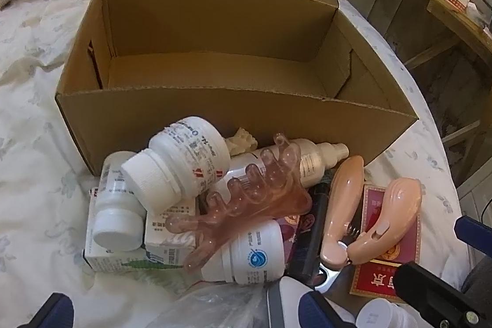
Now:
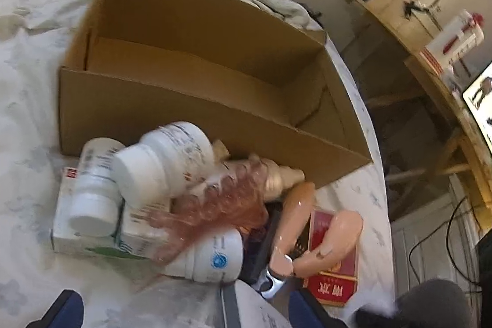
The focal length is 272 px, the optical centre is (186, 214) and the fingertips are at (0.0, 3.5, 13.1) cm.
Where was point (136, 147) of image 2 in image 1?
[140, 153]
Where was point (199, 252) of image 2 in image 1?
[235, 252]
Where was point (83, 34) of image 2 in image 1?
[79, 58]
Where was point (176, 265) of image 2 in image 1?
[212, 269]
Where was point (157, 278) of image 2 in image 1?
[195, 286]
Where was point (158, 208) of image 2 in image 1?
[179, 212]
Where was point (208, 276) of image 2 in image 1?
[249, 277]
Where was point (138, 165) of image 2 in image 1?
[142, 171]
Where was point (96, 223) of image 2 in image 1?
[118, 237]
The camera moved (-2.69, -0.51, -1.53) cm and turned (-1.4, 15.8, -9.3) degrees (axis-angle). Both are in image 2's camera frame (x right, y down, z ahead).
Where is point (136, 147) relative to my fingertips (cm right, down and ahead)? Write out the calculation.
In image 1: (140, 153)
Lens distortion: small
Corrected for the turn = (140, 153) rotated by (1.4, -15.8, 9.3) degrees = (69, 127)
Disparity in x = 69 - 136 = -67 px
Pixels from centre = 69 - 186 = -117 px
Depth = (focal length * move right - pixels from centre * move ahead) / disparity = (272 * (-2.69) - (-117) * (-1.53)) / (-67) = (-731.68 - 179.01) / (-67) = -910.69 / (-67) = 13.6 cm
Right of the camera ~ -2.6 cm
Down from the camera ~ -3.5 cm
From the fingertips = (right, down, depth) - fingertips = (-2.6, -3.5, 13.6) - (0.0, 3.5, 13.1) = (-2.6, -7.0, 0.5) cm
Is that point where the fingertips would close? no
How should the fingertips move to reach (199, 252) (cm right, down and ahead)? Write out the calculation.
In image 1: (235, 252)
Lens distortion: small
Corrected for the turn = (235, 252) rotated by (1.4, -15.8, 9.3) degrees = (154, 246)
Disparity in x = 154 - 199 = -45 px
Pixels from centre = 154 - 186 = -32 px
Depth = (focal length * move right - pixels from centre * move ahead) / disparity = (272 * (-2.69) - (-32) * (-1.53)) / (-45) = (-731.68 - 48.96) / (-45) = -780.64 / (-45) = 17.3 cm
Right of the camera = (x - centre x) * depth / focal length = (199 - 186) * 17.3 / 272 = 0.8 cm
Down from the camera = (y - centre y) * depth / focal length = (252 - 214) * 17.3 / 272 = 2.4 cm
From the fingertips = (right, down, depth) - fingertips = (0.8, 2.4, 17.3) - (0.0, 3.5, 13.1) = (0.8, -1.1, 4.2) cm
Is that point where the fingertips would close? no
